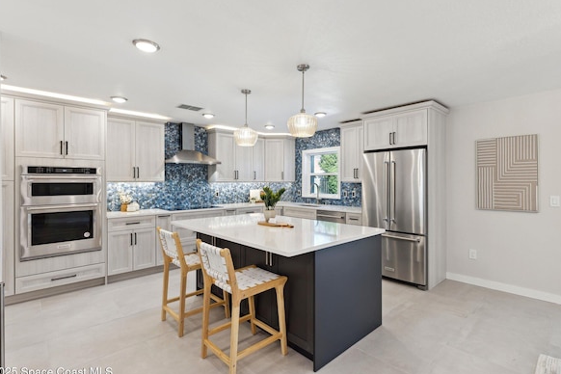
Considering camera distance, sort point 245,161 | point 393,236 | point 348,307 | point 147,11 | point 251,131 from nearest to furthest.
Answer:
point 147,11
point 348,307
point 251,131
point 393,236
point 245,161

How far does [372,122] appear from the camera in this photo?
14.2ft

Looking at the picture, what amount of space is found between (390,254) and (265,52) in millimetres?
3129

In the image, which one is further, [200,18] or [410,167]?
[410,167]

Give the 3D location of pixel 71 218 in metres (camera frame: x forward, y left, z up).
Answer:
(3.84, 2.66, -0.40)

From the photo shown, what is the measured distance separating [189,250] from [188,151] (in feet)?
5.60

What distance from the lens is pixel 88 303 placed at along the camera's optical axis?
3503mm

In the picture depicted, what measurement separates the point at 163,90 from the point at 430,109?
10.9 ft

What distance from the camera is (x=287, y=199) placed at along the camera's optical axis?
6.77 m

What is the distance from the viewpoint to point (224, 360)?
2.08 m

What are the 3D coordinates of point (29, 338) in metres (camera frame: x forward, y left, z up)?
(2.72, 2.25, -1.36)

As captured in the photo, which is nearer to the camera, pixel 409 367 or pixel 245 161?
pixel 409 367

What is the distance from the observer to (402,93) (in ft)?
11.3

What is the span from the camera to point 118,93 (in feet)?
11.9

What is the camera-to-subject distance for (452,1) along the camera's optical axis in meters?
1.71

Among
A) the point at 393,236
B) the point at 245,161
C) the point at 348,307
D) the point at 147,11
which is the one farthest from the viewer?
the point at 245,161

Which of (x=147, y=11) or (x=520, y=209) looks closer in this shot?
(x=147, y=11)

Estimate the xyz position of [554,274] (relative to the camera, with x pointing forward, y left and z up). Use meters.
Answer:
(3.31, -3.19, -1.01)

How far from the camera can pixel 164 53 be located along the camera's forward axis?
2478mm

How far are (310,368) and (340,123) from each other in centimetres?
407

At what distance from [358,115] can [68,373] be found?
14.7 ft

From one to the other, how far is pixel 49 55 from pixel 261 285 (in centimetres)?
262

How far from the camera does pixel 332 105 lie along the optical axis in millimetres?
4073
